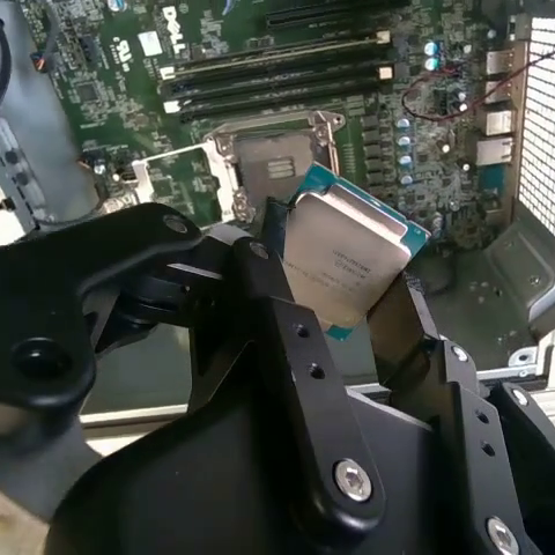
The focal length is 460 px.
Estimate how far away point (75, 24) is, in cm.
29.4
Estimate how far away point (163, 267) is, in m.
0.10
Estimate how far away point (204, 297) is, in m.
0.10
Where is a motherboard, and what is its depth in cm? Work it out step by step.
Location: (204, 104)
Edges: (71, 124), (511, 124)
Size in pixels = 511 − 71 = 440 px
Actual size ≈ 30.7 cm
Depth = focal length × actual size ÷ size in pixels = 460 × 30.7 ÷ 440 = 32.1 cm
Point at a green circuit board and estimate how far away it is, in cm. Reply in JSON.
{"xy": [117, 45], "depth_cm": 30.0}
